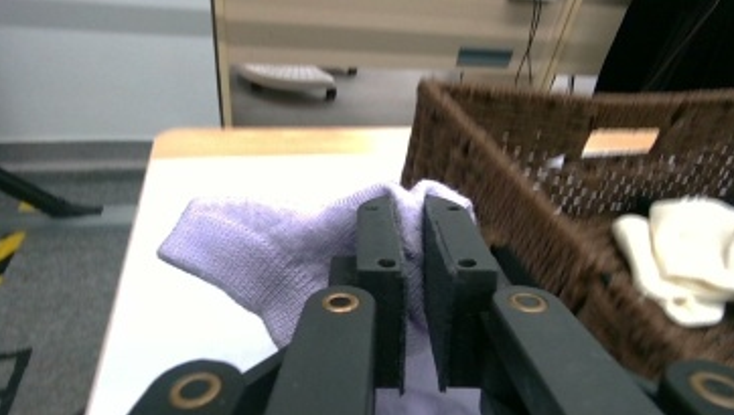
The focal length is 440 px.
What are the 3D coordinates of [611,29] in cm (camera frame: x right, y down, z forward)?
(91.6, -66.9, 164.7)

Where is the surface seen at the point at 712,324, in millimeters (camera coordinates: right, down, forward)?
(238, 81, 303)

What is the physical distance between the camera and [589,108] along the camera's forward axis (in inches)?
12.91

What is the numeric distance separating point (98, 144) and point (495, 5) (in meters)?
1.388

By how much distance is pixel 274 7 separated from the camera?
1316mm

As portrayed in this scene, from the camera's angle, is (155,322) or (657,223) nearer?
(155,322)

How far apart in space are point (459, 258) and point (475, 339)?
0.050ft

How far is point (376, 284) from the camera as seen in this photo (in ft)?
0.258

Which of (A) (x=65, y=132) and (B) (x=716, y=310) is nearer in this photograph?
(B) (x=716, y=310)

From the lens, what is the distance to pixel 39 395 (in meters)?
0.831

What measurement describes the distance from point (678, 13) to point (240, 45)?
4.398 ft

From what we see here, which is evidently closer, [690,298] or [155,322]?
[155,322]

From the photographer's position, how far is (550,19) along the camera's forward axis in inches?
61.59

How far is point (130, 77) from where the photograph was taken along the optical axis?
130.9 centimetres

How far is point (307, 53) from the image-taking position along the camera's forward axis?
1432mm

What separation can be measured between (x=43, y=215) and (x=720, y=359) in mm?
1471

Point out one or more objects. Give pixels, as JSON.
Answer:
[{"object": "sock", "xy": [268, 256]}]

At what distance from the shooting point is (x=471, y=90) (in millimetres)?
291
